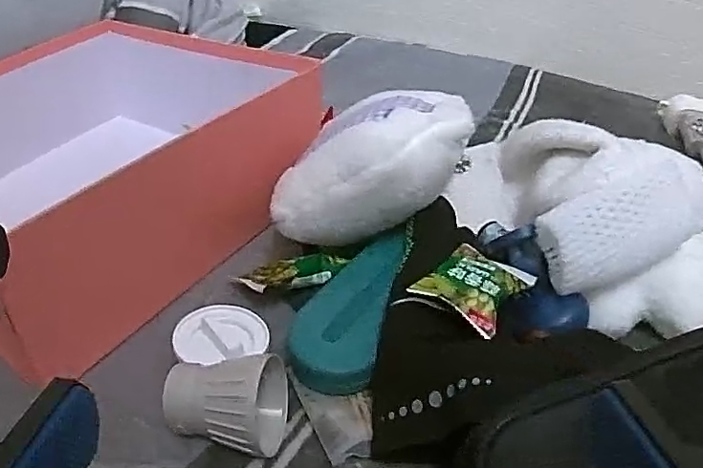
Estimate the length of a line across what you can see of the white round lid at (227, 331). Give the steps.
Real size ≈ 6.5 cm
Edge pixels: (171, 344), (265, 323)
Size in pixels = √((265 - 171)² + (344 - 323)²) = 96 px
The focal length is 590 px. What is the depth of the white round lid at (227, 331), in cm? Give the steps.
Distance from the camera = focal length · real size / size in pixels = 590 · 6.5 / 96 = 39.9 cm
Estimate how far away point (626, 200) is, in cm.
36.0
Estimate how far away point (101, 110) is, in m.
0.674
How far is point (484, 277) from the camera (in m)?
0.352
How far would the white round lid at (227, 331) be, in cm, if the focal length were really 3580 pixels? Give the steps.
Distance from the camera = focal length · real size / size in pixels = 3580 · 6.5 / 96 = 242.4 cm
